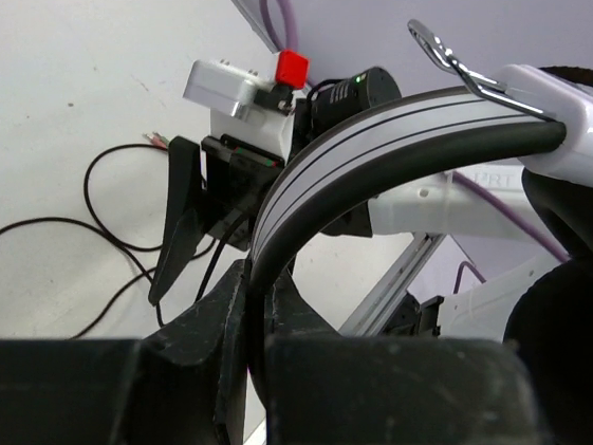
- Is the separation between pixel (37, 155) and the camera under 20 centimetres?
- No.
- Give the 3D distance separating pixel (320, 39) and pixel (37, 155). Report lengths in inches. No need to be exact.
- ~21 inches.
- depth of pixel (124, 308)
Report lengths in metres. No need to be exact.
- ~0.48 metres.
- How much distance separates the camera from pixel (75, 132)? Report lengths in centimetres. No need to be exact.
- ~53 centimetres.
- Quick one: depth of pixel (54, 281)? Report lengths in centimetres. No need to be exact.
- ~45 centimetres.
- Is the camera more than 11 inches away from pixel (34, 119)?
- Yes.
